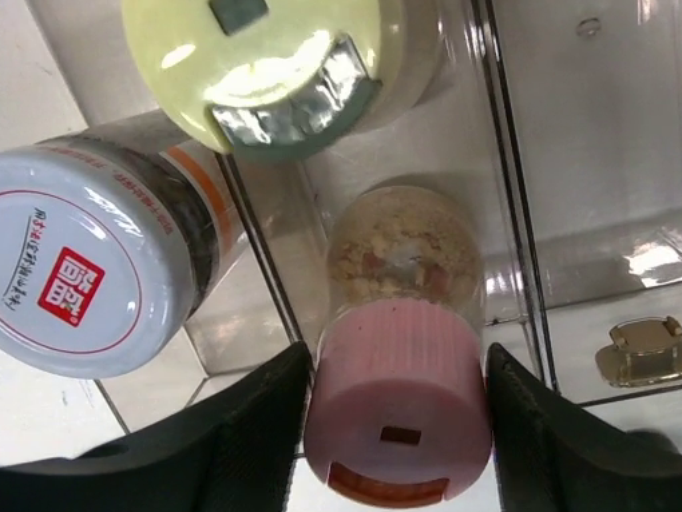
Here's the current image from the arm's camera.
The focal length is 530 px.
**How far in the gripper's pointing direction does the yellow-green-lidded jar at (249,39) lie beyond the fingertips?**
~0.009 metres.

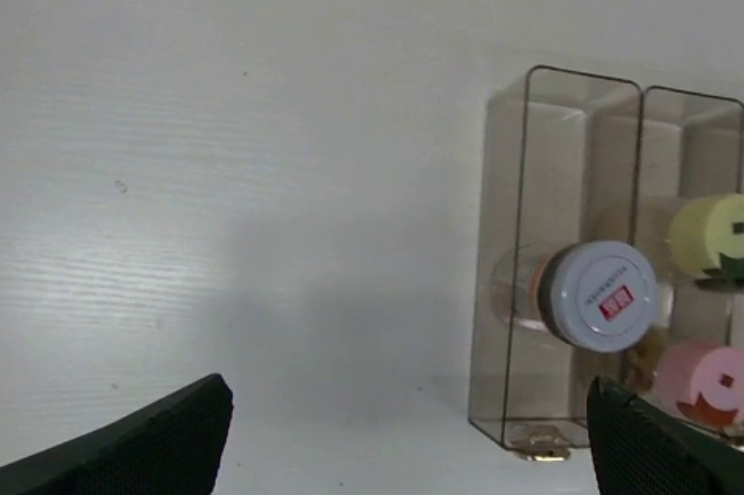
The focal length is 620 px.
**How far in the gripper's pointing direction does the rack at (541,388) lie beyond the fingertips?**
~0.157 metres.

